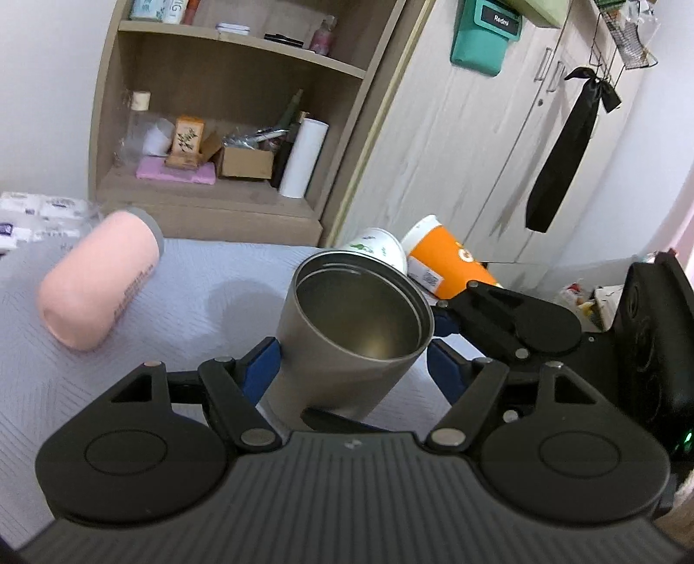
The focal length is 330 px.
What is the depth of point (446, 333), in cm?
19.0
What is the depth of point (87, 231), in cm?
56.3
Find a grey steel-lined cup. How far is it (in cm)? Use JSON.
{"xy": [355, 324], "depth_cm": 18.4}
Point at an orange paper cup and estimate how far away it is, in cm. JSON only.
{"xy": [439, 263], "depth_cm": 38.4}
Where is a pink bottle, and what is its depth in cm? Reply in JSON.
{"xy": [87, 290], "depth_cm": 15.4}
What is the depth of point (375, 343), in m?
0.179
